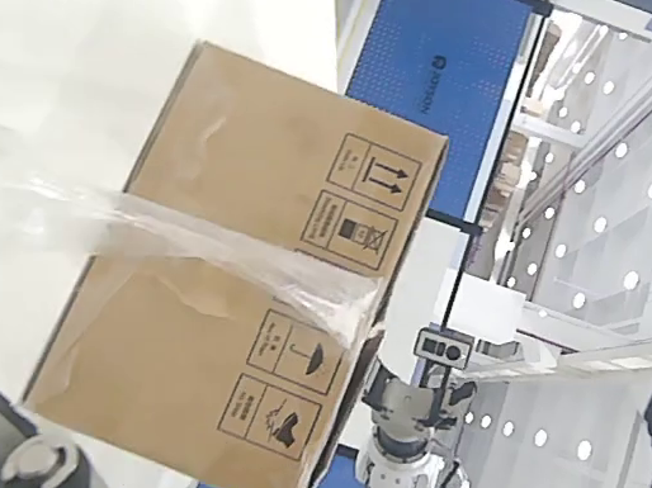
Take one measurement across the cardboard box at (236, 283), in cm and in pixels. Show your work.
Real size ≈ 22.8 cm
Edge pixels: (163, 463), (317, 88)
Size in the image = sqrt((317 - 163)^2 + (463 - 88)^2) = 405 px
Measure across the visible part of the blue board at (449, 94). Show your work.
Real size ≈ 93.2 cm
Edge pixels: (357, 64), (501, 112)
Size in the image = sqrt((501 - 357)^2 + (112 - 64)^2) = 152 px
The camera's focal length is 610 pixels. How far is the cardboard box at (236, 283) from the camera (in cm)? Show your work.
Distance from the camera = focal length * real size / size in the image = 610 * 22.8 / 405 = 34.3 cm
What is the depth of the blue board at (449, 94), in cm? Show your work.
Distance from the camera = focal length * real size / size in the image = 610 * 93.2 / 152 = 374.0 cm
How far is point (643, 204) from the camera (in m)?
6.003
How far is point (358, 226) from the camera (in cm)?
34.9
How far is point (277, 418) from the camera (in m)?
0.329
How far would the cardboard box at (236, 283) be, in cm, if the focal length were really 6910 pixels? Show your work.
Distance from the camera = focal length * real size / size in the image = 6910 * 22.8 / 405 = 389.0 cm
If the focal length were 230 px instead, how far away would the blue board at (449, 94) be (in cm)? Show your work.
Distance from the camera = focal length * real size / size in the image = 230 * 93.2 / 152 = 141.0 cm
